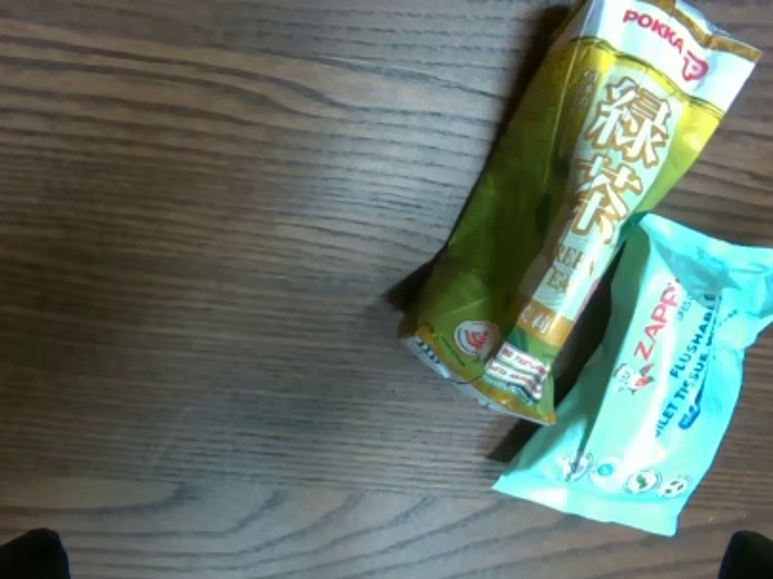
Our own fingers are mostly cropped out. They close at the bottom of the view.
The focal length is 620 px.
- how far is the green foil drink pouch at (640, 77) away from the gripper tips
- 15.2cm
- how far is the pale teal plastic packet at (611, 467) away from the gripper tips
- 16.3cm
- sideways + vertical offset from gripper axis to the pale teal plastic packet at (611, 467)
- right by 8.7cm / down by 7.1cm
